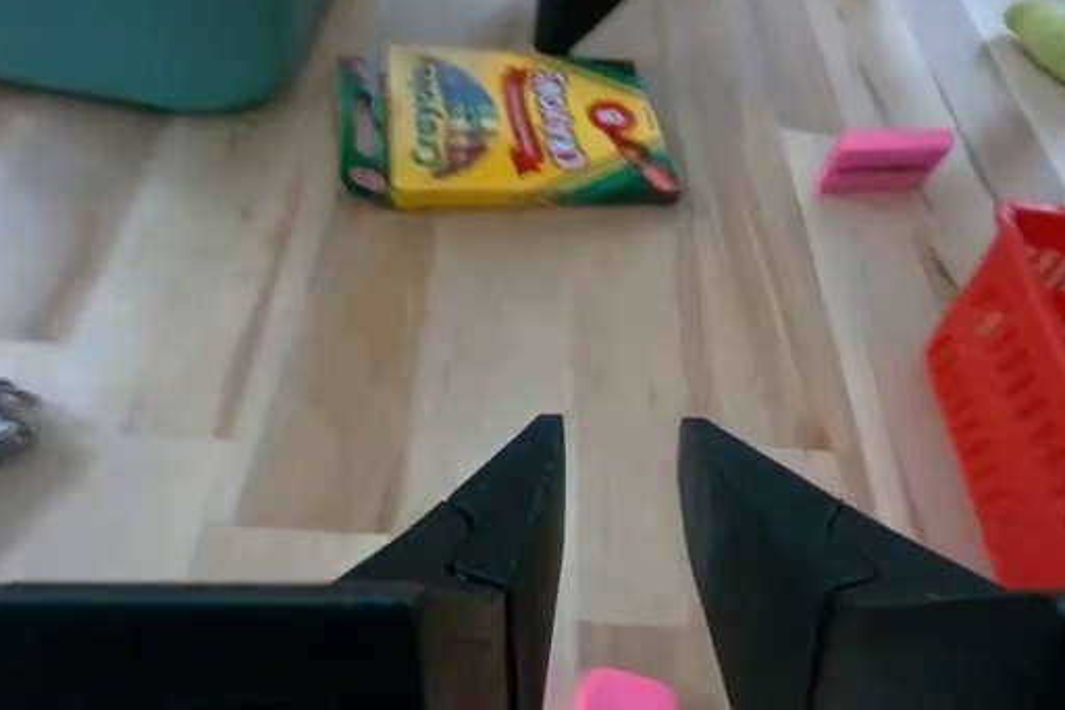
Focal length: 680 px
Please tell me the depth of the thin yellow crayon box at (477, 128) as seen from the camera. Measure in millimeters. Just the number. 260
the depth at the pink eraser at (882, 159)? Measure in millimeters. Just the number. 279
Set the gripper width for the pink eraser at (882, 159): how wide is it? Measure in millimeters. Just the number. 26
